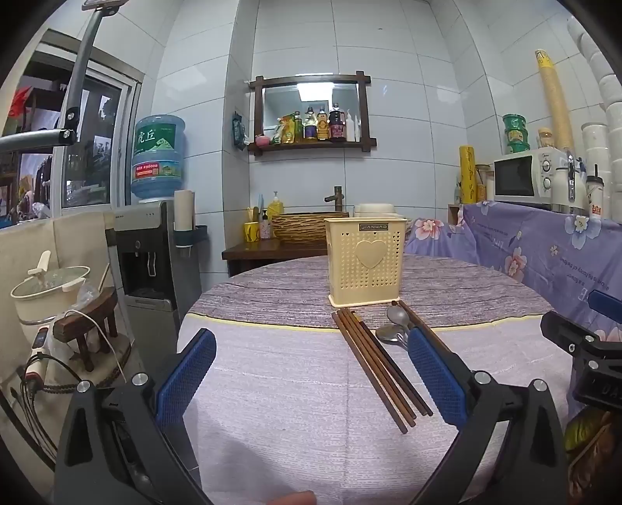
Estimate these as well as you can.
<question>Tell me the distance from the viewpoint to pixel x=270, y=162.</question>
<answer>137.6 centimeters</answer>
<question>need distance pixel x=198, y=160 to pixel x=469, y=132</question>
<answer>168.8 centimeters</answer>
<question>Let me know the depth of pixel x=341, y=206.</question>
<answer>133.3 centimeters</answer>
<question>Check if pixel x=469, y=132 is closer to camera than pixel x=376, y=325.</question>
<answer>No</answer>
<question>What's the straight distance from pixel x=376, y=325 over to pixel x=141, y=154?</question>
<answer>108.6 centimeters</answer>
<question>Can you measure pixel x=183, y=330 to pixel x=341, y=206?</question>
<answer>114.7 centimeters</answer>
<question>Camera distance of pixel x=141, y=154?</question>
<answer>76.0 centimeters</answer>
